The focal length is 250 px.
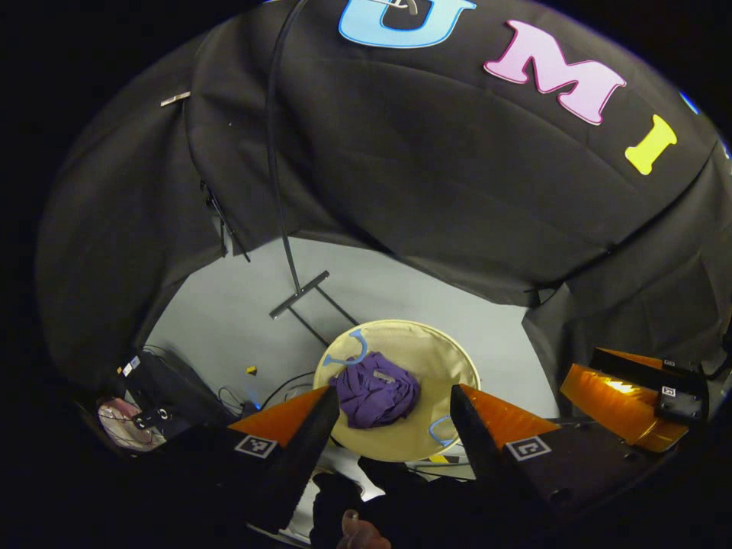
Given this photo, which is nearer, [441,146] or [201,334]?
[441,146]

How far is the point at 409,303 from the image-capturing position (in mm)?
1040

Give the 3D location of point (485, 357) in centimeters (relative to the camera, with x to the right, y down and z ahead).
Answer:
(46.8, 37.8, 83.7)

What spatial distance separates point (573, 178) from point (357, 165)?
26.92 inches

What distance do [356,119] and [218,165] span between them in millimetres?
590

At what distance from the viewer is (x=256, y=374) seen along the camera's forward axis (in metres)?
0.795

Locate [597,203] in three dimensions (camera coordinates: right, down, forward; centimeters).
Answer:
(72.1, -26.9, 47.9)

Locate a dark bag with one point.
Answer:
[154,404]

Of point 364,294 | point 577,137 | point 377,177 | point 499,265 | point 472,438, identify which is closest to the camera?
point 472,438

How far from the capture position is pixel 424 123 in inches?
20.58

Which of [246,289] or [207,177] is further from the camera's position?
[246,289]

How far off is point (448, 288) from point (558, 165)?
79.1 cm

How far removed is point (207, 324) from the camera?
90.2 cm

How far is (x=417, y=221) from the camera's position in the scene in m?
0.846

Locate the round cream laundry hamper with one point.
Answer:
[442,354]

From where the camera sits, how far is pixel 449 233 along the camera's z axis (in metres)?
0.841

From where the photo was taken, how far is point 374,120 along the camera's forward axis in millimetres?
555

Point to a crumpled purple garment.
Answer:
[376, 390]

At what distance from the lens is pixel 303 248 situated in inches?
46.75

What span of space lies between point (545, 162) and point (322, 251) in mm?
1030
